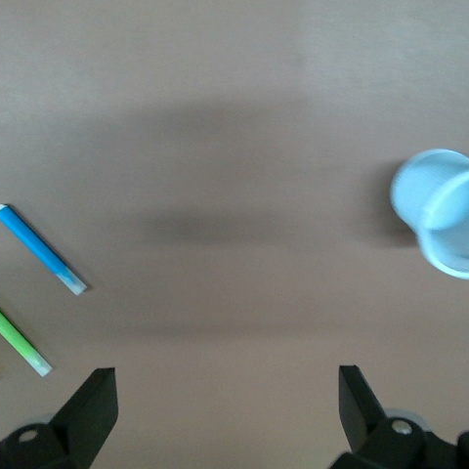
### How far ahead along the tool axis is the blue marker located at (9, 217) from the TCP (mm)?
264

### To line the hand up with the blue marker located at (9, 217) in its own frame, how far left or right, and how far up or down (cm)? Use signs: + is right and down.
-25.9, -5.1

